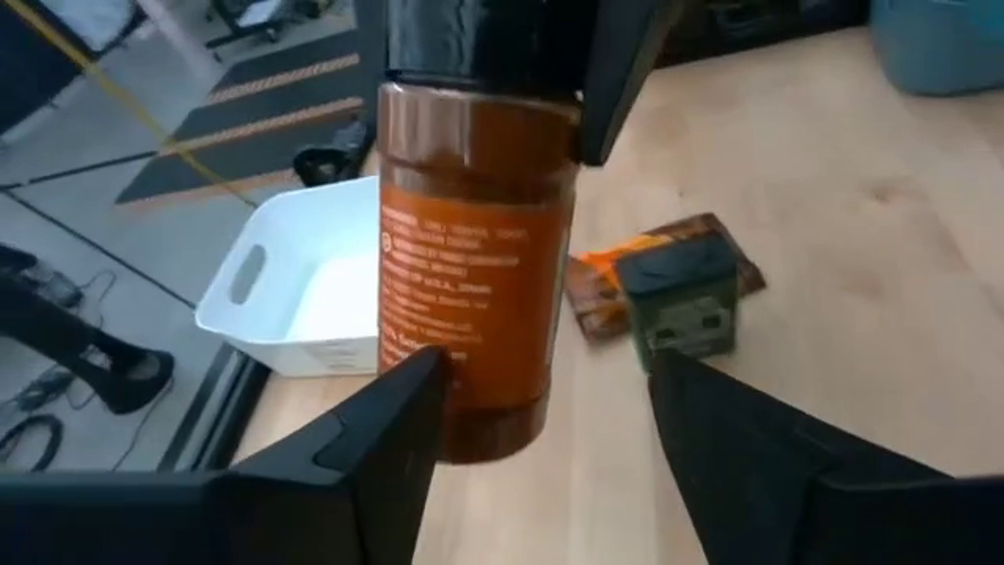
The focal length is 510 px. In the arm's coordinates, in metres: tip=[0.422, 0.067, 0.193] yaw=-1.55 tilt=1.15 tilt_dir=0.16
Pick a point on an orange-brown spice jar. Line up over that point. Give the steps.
Orange-brown spice jar: at (469, 269)
Where the gripper would land: below the picture
Offset right in the picture ≈ -0.009 m
Offset up in the picture ≈ 0.009 m
Picture right, in the arm's axes = (cos(yaw), sin(yaw)) = (cos(-1.55), sin(-1.55)) = (0.021, -1.000)
Picture up, in the arm's axes = (-sin(yaw), cos(yaw)) = (1.000, 0.021)
Move = offset right × picture right + offset up × picture up = -0.009 × (0.021, -1.000) + 0.009 × (1.000, 0.021) = (0.009, 0.009) m
New position = tip + move = (0.422, 0.067) + (0.009, 0.009) = (0.431, 0.076) m
Distance to move = √(0.009² + 0.009²) = 0.013 m
Already lined up (within 0.02 m)? 0.013 < 0.02, so yes
